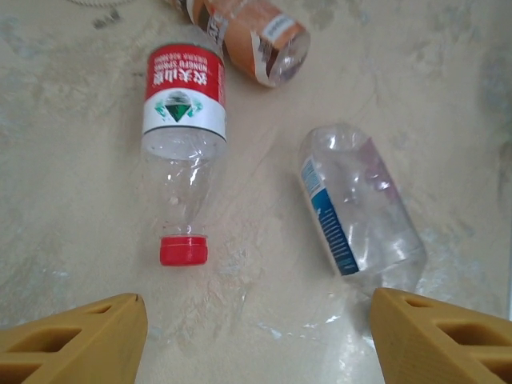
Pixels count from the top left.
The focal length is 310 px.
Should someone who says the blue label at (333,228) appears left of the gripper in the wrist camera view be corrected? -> yes
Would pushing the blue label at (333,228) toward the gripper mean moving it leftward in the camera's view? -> yes
